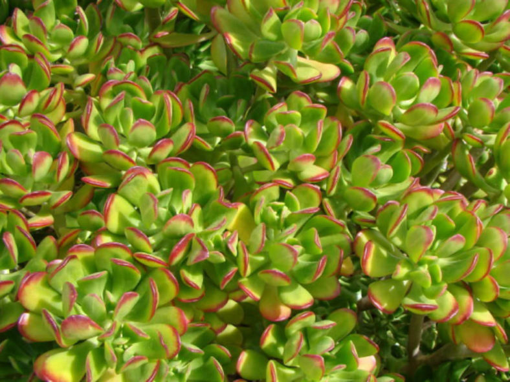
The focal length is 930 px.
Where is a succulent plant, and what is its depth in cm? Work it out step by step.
Position in the image: (292, 251)
Opposite edges: (287, 318), (298, 185)
Size in pixels = √((298 - 287)² + (318 - 185)²) = 133 px
True size ≈ 9.8 cm
Depth = focal length × true size / size in pixels = 930 × 9.8 / 133 = 68.5 cm
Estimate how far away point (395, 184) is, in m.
0.737
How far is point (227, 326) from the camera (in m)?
0.726
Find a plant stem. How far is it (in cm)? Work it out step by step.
Position in the image: (414, 340)
Opposite edges: (411, 371), (417, 314)
Size in pixels = √((417 - 411)² + (371 - 314)²) = 57 px
True size ≈ 4.9 cm
Depth = focal length × true size / size in pixels = 930 × 4.9 / 57 = 79.9 cm
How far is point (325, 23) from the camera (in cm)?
72.9
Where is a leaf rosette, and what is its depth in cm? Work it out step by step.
Position in the image: (405, 92)
Opposite edges: (364, 68), (450, 119)
Size in pixels = √((450 - 364)² + (119 - 68)²) = 100 px
True size ≈ 7.9 cm
Depth = focal length × true size / size in pixels = 930 × 7.9 / 100 = 73.5 cm
